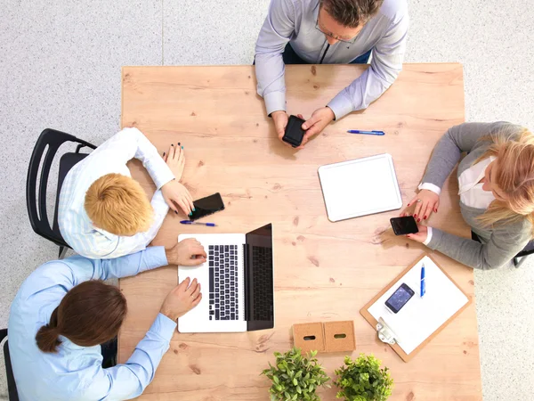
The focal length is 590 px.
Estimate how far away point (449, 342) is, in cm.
205.6
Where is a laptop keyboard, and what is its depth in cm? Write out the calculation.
Pixel: (223, 282)
Opposite edges: (222, 245), (224, 319)
Apparent span = sqrt((224 - 222)**2 + (319 - 245)**2) = 74 px
Real span ~ 26.3 cm
Depth = focal length * real span / apparent span = 590 * 26.3 / 74 = 209.7 cm
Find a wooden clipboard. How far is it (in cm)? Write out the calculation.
Pixel: (433, 334)
Opposite edges: (374, 329), (455, 282)
Apparent span = sqrt((455 - 374)**2 + (329 - 282)**2) = 94 px
Real span ~ 32.9 cm
Depth = focal length * real span / apparent span = 590 * 32.9 / 94 = 206.5 cm
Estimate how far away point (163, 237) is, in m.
2.13
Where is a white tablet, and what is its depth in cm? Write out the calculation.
Pixel: (360, 187)
Opposite edges: (323, 192), (397, 182)
Apparent span = sqrt((397 - 323)**2 + (192 - 182)**2) = 75 px
Real span ~ 27.5 cm
Depth = focal length * real span / apparent span = 590 * 27.5 / 75 = 216.3 cm
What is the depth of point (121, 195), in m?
1.91
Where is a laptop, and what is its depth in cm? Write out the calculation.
Pixel: (232, 283)
Opposite edges: (215, 331), (251, 231)
Apparent span = sqrt((251 - 215)**2 + (331 - 231)**2) = 106 px
Real span ~ 37.9 cm
Depth = focal length * real span / apparent span = 590 * 37.9 / 106 = 211.0 cm
